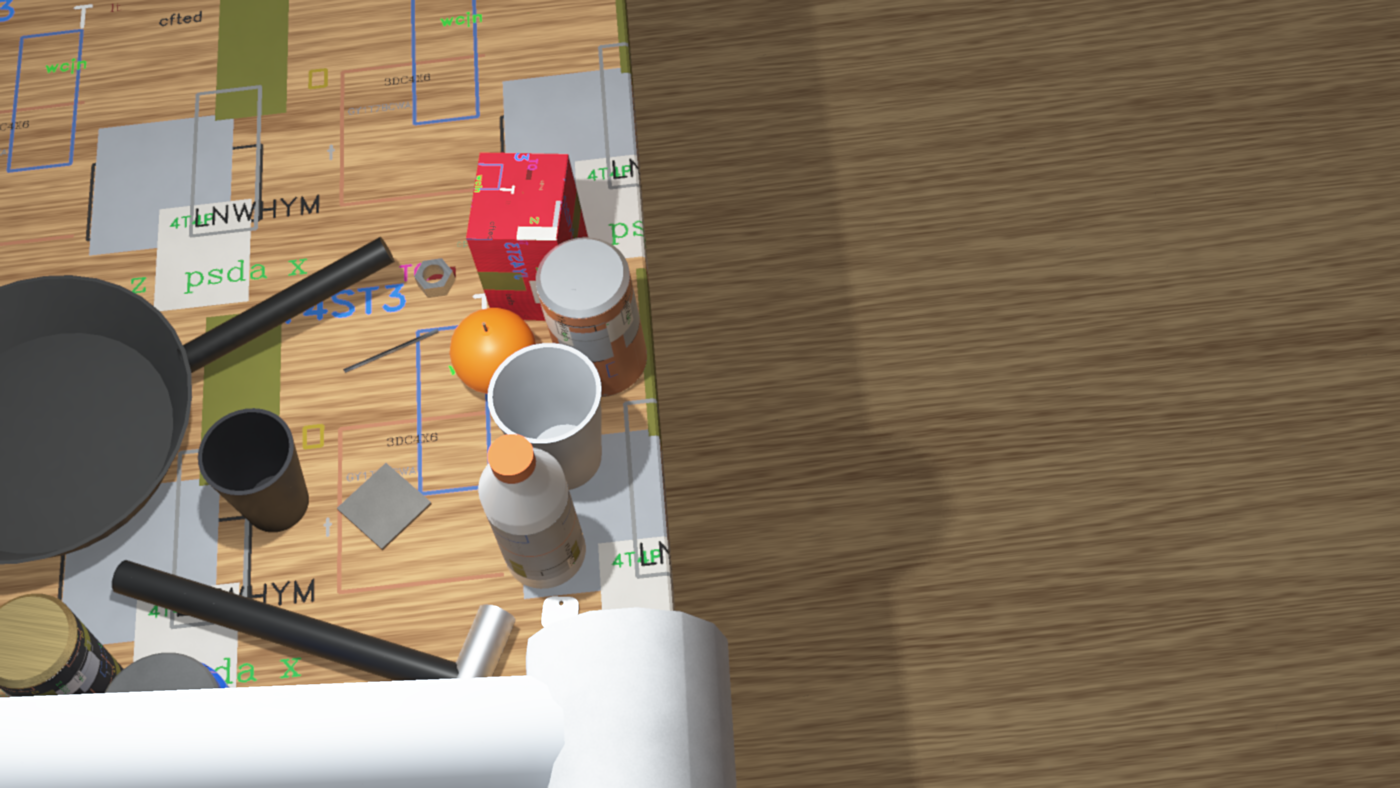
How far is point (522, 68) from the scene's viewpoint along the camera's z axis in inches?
66.24

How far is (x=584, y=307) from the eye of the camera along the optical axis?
142.3cm

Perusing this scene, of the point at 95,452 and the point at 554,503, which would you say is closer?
the point at 554,503

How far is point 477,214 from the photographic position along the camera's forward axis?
4.846 ft

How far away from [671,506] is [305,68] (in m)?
0.753

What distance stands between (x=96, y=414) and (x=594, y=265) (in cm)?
41.1

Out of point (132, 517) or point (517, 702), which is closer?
point (517, 702)

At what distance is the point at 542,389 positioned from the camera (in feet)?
4.847

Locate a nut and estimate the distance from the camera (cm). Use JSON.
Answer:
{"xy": [433, 269], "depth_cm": 158.8}

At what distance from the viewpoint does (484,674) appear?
1408mm

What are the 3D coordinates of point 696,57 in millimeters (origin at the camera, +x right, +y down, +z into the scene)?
(-4, -418, 2569)

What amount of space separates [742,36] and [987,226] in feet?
1.352

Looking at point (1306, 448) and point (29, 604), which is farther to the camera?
point (1306, 448)

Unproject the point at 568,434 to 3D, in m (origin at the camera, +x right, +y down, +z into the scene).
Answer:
(-0.089, 0.028, 1.405)

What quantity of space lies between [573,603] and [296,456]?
0.220m

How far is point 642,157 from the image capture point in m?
2.503

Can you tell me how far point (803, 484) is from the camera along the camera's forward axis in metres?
2.273

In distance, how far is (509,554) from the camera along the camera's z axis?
1419 millimetres
